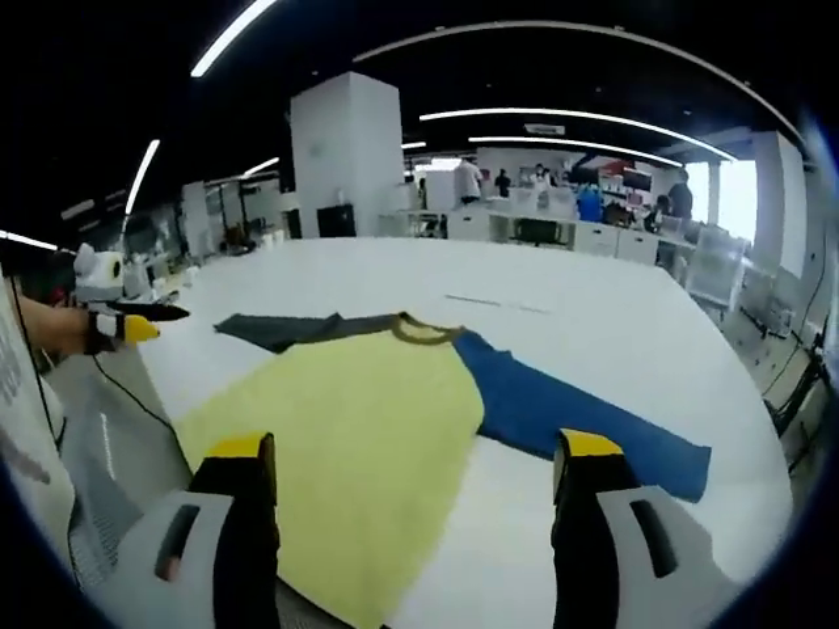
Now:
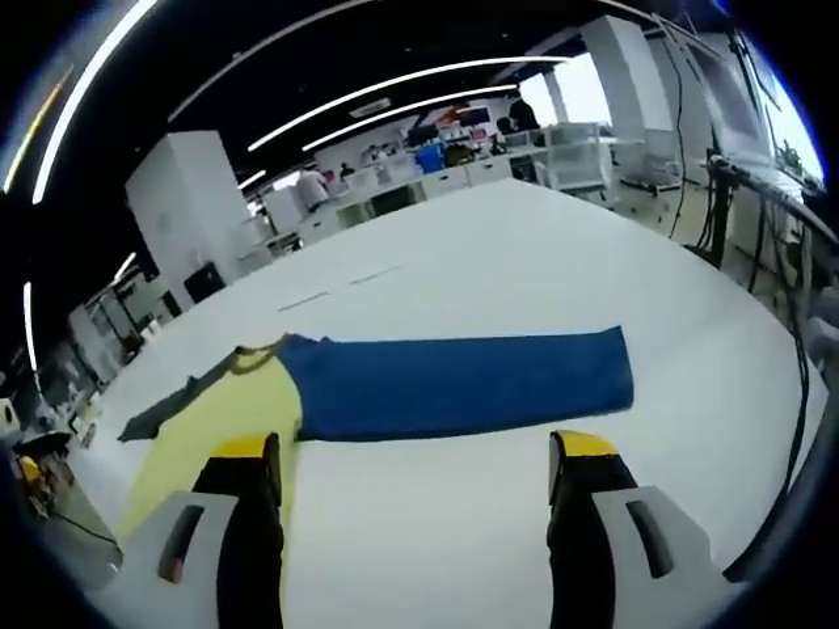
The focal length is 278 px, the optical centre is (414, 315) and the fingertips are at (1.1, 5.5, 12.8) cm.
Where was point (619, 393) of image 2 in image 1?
[693, 490]
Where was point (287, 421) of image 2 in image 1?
[465, 412]
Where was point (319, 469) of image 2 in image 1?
[491, 465]
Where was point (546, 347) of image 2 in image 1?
[665, 440]
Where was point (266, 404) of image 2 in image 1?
[435, 385]
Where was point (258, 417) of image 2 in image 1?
[424, 395]
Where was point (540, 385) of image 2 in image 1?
[649, 462]
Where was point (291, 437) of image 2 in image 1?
[473, 429]
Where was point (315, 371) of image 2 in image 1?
[494, 376]
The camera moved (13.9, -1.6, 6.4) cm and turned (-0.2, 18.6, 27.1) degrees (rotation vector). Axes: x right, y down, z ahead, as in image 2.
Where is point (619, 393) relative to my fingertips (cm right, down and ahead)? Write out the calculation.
In image 1: (693, 490)
Lens distortion: too large to triangulate
Depth ~ 16.0 cm
Right of the camera ~ 15.3 cm
Down from the camera ~ 5.8 cm
Offset = (right, down, depth) - fingertips = (15.3, 5.8, 16.0) - (1.1, 5.5, 12.8) = (14.2, 0.3, 3.2) cm
Between the fingers? no
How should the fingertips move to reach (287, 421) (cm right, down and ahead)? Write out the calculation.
In image 1: (465, 412)
Lens distortion: too large to triangulate
Depth ~ 24.8 cm
Right of the camera ~ -12.9 cm
Down from the camera ~ 10.9 cm
Offset = (right, down, depth) - fingertips = (-12.9, 10.9, 24.8) - (1.1, 5.5, 12.8) = (-14.0, 5.4, 12.0) cm
Between the fingers? no
